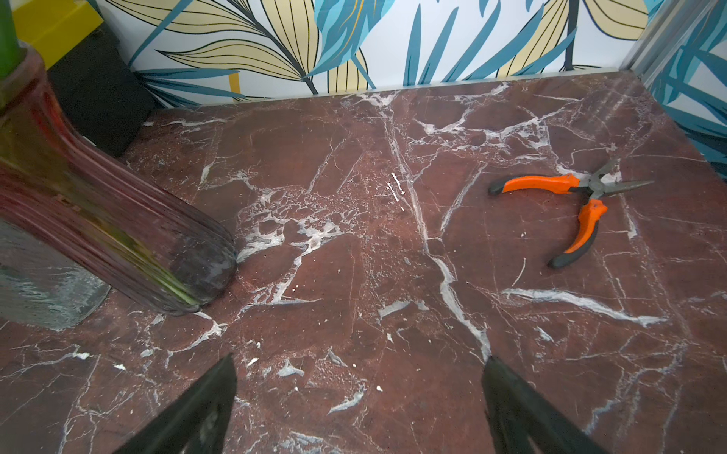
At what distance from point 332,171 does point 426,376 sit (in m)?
0.255

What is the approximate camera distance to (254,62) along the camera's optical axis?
454 millimetres

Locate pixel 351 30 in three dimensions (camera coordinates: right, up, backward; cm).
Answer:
(-0.8, 28.8, -40.7)

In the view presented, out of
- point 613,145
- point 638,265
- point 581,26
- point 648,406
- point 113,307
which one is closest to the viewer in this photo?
point 648,406

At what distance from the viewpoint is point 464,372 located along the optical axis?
0.222 m

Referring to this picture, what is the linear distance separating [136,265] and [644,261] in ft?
1.522

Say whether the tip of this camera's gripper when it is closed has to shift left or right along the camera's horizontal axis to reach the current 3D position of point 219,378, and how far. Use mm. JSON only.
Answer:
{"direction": "left", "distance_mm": 46}

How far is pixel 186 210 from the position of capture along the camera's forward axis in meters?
0.243

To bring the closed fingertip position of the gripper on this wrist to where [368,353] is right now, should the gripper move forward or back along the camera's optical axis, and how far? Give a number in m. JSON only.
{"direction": "forward", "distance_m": 0.144}

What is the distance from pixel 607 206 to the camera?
283 millimetres

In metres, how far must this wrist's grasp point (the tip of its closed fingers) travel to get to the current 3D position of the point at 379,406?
0.157

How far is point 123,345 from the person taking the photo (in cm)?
27.5

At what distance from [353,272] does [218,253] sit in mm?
143

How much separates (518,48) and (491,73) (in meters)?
0.047

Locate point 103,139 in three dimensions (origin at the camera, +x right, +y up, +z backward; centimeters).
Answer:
(-41.2, 12.7, -41.4)

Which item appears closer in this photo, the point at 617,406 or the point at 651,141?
the point at 617,406

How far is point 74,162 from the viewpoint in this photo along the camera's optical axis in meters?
0.161

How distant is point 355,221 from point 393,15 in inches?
12.11

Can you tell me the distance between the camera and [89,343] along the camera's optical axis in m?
0.280

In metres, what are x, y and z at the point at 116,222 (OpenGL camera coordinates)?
(-0.177, 0.001, -0.188)

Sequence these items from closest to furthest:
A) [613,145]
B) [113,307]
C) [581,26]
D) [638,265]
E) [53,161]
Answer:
[53,161] → [638,265] → [113,307] → [613,145] → [581,26]

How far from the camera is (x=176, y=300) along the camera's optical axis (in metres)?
0.250

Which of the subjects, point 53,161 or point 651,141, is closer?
point 53,161

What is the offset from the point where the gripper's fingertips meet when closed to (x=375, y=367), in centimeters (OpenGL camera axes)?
(1.6, -7.2, -13.8)

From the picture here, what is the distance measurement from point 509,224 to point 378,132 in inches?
8.47

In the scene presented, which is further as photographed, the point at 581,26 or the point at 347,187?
the point at 581,26

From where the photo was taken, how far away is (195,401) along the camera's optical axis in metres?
0.073
